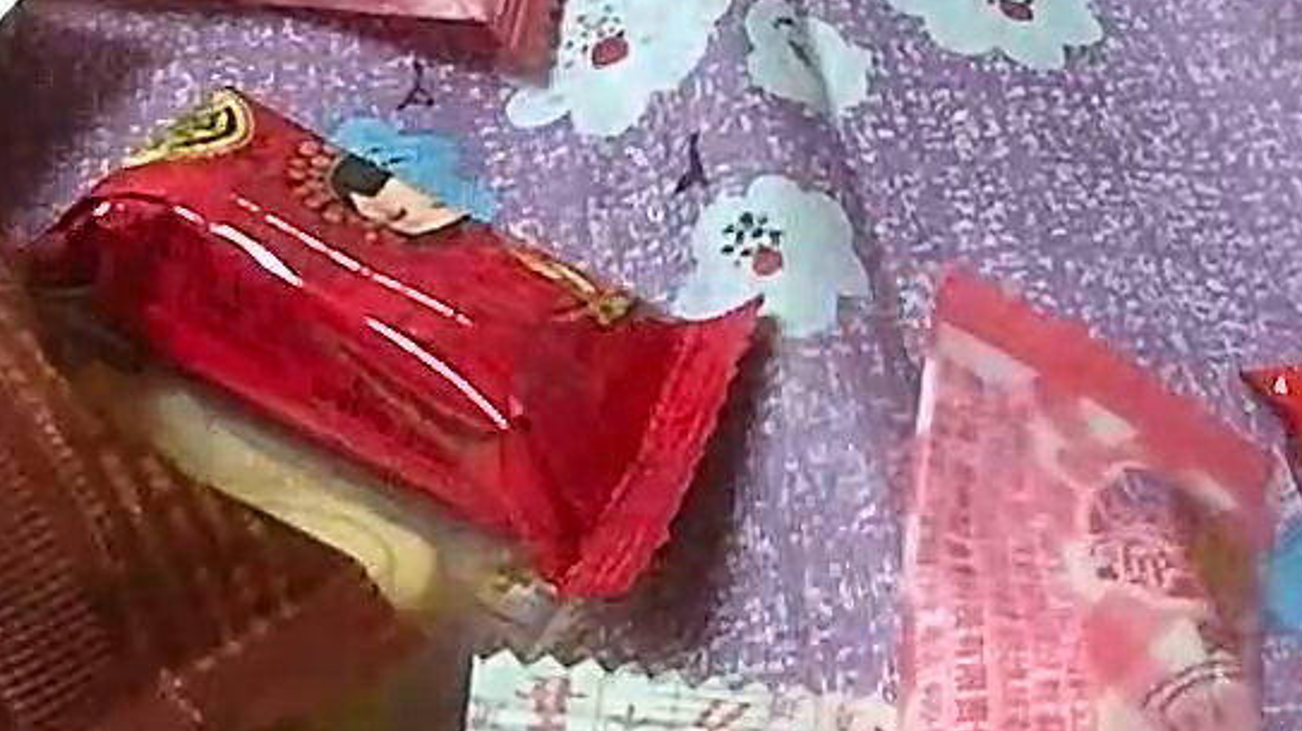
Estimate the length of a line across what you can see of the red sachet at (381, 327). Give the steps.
Real span ≈ 5.7 cm
Opposite edges: (84, 197), (696, 466)
Span in the image = √((696 - 84)² + (466 - 197)²) = 669 px
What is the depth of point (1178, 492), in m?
0.112
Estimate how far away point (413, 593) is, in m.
0.117
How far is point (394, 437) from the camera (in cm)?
11.5
